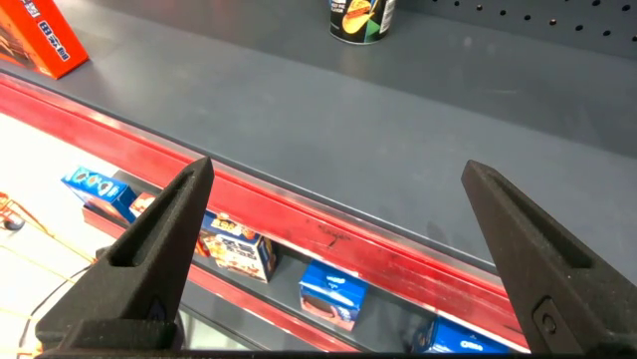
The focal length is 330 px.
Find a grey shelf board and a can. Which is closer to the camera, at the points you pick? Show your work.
Grey shelf board: pixel (356, 124), depth ≈ 31.3 cm
Can: pixel (361, 16), depth ≈ 35.0 cm
Comparison: 31.3 < 35.0
Answer: grey shelf board
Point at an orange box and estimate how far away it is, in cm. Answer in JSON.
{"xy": [41, 45], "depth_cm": 30.8}
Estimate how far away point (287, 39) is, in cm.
38.5
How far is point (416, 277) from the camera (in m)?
0.23
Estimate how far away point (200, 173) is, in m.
0.11
